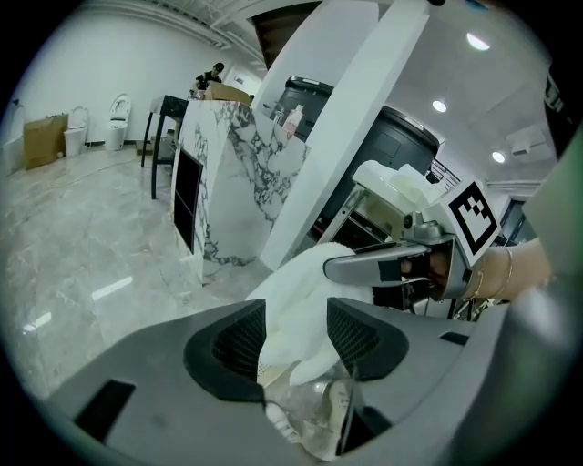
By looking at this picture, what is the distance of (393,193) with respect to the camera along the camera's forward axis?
1.029 feet

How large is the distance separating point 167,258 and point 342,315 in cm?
94.3

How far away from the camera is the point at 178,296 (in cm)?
52.0

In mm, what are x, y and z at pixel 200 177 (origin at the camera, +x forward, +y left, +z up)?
(397, 320, 188)

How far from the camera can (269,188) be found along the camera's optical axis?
0.59m

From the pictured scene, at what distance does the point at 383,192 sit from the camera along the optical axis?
1.069ft

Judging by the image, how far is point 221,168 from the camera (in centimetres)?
35.3

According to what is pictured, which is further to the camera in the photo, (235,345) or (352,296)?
(352,296)

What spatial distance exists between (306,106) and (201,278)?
130.0 cm

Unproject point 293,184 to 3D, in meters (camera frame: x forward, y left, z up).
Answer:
(0.733, 0.008, 0.268)

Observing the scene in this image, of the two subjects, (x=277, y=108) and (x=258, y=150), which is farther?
(x=277, y=108)

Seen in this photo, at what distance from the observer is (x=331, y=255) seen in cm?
16.0

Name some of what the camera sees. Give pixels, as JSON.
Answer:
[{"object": "towel", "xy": [298, 292]}]

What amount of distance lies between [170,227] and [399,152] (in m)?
1.61

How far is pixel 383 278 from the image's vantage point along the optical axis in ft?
0.37

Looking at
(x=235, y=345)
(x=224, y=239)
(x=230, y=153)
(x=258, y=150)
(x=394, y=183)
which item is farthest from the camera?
(x=224, y=239)

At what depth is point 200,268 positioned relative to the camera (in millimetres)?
558

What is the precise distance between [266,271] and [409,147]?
4.129 feet
